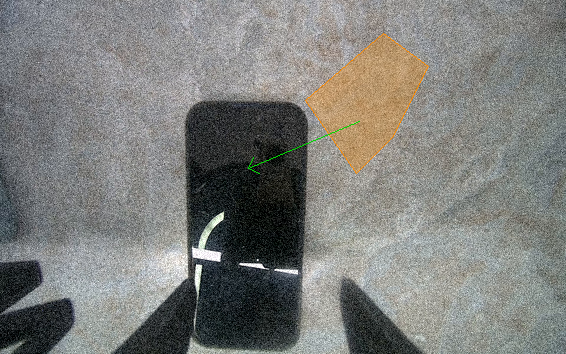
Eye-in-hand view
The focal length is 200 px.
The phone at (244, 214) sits 1.9 inches from the gripper's fingertips.
